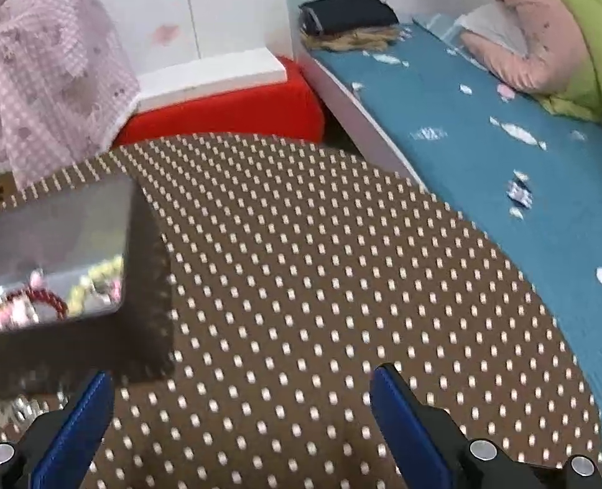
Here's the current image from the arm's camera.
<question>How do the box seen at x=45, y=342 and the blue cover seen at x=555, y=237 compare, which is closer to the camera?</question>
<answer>The box</answer>
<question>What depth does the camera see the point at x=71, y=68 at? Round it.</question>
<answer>About 83 cm</answer>
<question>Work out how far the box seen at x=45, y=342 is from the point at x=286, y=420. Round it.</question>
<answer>About 12 cm</answer>
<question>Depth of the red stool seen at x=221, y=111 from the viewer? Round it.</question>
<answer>About 122 cm</answer>
